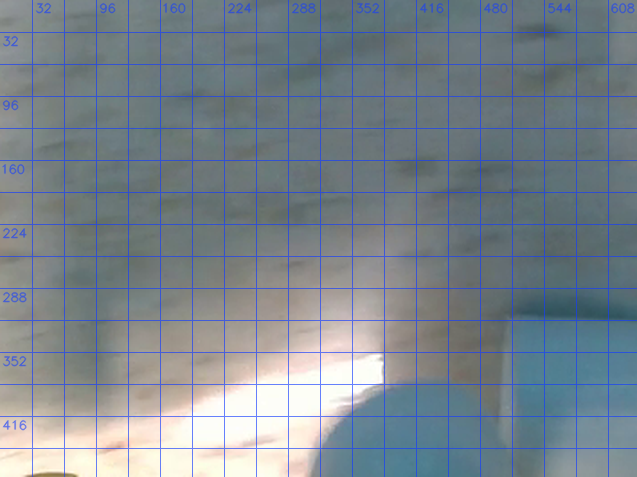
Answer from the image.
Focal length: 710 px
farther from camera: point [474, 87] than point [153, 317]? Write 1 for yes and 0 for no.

0

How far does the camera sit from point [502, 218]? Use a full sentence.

In camera coordinates, point [502, 218] has a depth of 9 cm.

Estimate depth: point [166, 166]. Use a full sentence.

The range from the camera to point [166, 166] is 9 cm.

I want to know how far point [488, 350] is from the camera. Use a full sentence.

The z-distance from the camera to point [488, 350] is 9 cm.

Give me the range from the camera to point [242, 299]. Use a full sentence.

The depth at point [242, 299] is 10 cm.

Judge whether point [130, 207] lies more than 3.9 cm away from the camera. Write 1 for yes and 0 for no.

1

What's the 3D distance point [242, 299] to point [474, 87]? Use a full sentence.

The distance of point [242, 299] from point [474, 87] is about 4 cm.

